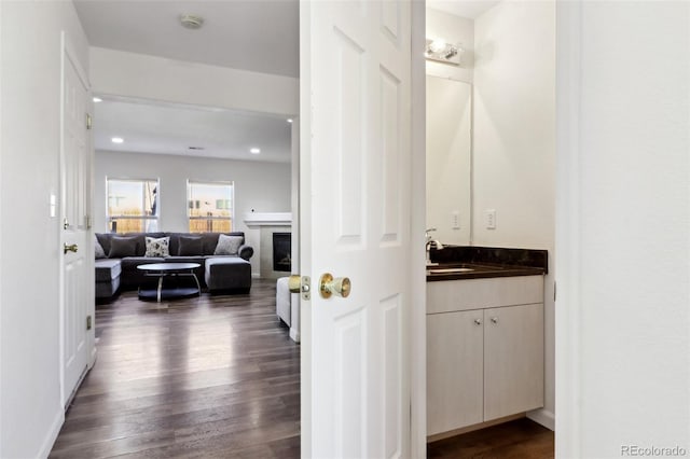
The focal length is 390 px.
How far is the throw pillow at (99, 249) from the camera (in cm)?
649.2
